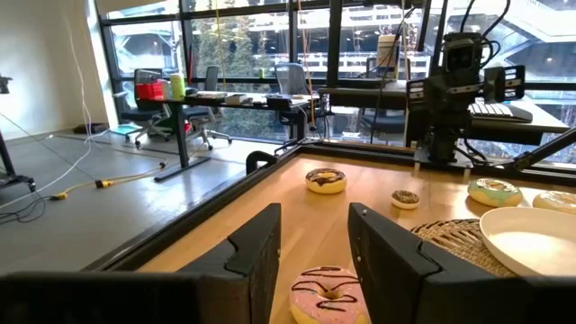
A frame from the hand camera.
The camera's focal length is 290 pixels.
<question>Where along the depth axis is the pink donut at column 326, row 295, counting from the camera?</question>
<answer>I'd say 295 mm.</answer>
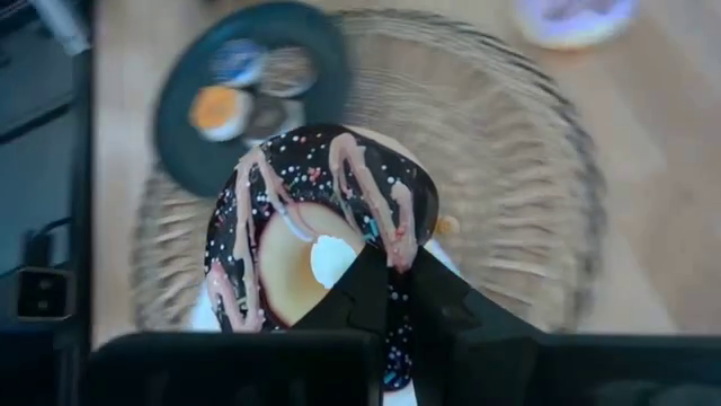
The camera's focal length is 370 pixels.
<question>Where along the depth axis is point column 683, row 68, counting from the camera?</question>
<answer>I'd say 250 mm.</answer>
